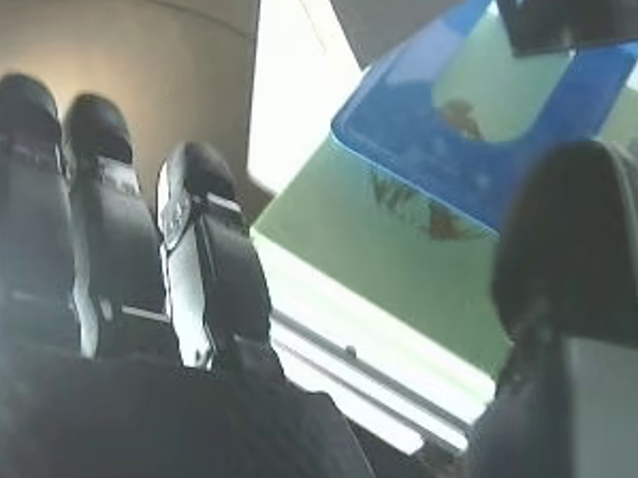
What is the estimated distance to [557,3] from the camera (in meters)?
0.414

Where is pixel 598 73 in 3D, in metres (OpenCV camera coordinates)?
(0.173, -0.102, 0.469)

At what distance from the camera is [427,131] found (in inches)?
16.71

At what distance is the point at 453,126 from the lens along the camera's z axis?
0.431 metres

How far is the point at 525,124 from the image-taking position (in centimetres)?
44.2

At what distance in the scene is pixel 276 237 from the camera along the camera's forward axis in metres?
0.390

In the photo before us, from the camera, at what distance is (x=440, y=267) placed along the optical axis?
0.399m

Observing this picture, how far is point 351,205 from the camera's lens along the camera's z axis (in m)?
0.405

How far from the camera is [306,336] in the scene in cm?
44.0

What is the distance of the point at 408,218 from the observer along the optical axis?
40.8 centimetres

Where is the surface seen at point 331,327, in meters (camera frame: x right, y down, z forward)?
(0.007, 0.053, 0.427)

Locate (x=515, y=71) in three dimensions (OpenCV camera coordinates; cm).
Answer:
(12.0, -10.3, 46.3)
